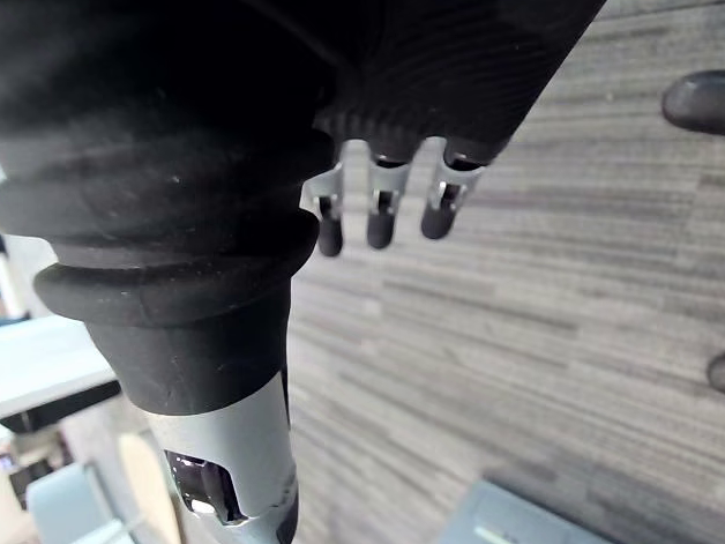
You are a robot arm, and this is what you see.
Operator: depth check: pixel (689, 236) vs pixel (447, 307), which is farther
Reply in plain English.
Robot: Of pixel (689, 236) and pixel (447, 307), the one farther from the camera is pixel (447, 307).
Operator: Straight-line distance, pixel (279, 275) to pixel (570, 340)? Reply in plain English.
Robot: From pixel (279, 275) to pixel (570, 340) it is 62.3 centimetres.
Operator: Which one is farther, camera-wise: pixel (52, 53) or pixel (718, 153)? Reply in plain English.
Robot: Between pixel (52, 53) and pixel (718, 153), the object deeper in the scene is pixel (718, 153).
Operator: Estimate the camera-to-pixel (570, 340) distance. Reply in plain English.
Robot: Pixel (570, 340) appears at a camera distance of 56.7 centimetres.
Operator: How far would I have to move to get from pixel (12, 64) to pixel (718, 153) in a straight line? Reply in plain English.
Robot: Going straight from pixel (12, 64) to pixel (718, 153) covers 61.5 centimetres.
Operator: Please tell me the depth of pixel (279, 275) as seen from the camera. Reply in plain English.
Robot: Relative to the camera, pixel (279, 275) sits at a depth of 6.3 centimetres.
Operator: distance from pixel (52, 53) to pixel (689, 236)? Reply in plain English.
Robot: Measured in 3D, the distance from pixel (52, 53) to pixel (689, 236) is 61.7 centimetres.
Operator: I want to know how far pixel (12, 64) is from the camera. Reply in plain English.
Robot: In camera coordinates, pixel (12, 64) has a depth of 3.8 centimetres.
